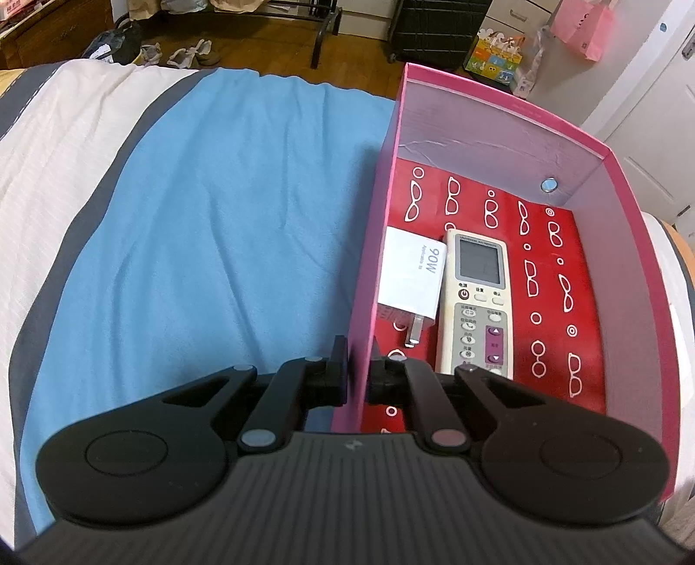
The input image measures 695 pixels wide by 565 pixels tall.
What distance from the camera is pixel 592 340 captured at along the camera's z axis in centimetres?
21.1

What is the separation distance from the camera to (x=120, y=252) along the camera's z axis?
208 millimetres

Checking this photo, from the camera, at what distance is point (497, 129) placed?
0.778 ft

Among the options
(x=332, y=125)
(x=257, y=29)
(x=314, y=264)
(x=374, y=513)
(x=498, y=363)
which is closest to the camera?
(x=374, y=513)

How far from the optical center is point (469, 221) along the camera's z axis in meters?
0.258

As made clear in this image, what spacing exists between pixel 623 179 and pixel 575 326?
0.445 feet

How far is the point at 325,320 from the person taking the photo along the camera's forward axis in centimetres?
21.6

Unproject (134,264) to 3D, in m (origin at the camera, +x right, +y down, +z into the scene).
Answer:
(-0.164, -0.007, 0.207)

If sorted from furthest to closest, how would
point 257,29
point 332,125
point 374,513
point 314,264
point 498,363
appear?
point 257,29, point 332,125, point 314,264, point 498,363, point 374,513

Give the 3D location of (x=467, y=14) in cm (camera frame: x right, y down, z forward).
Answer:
(46.6, -104.3, 94.1)

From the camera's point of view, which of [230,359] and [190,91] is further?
[190,91]

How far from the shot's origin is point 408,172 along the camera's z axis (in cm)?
27.2

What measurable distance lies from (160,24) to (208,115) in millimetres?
1388

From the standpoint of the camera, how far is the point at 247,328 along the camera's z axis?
20.5cm

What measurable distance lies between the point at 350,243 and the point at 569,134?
0.216 meters

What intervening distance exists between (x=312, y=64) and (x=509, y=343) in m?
1.201

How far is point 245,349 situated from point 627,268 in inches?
11.57

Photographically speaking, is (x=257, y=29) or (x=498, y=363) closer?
(x=498, y=363)

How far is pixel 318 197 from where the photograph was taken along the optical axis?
0.261 meters

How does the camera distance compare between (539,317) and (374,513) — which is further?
(539,317)

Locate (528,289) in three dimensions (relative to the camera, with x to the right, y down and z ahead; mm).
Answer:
(141, 13, 232)

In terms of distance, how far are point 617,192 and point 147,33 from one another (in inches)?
66.16

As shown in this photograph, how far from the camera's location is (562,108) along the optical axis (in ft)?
3.519
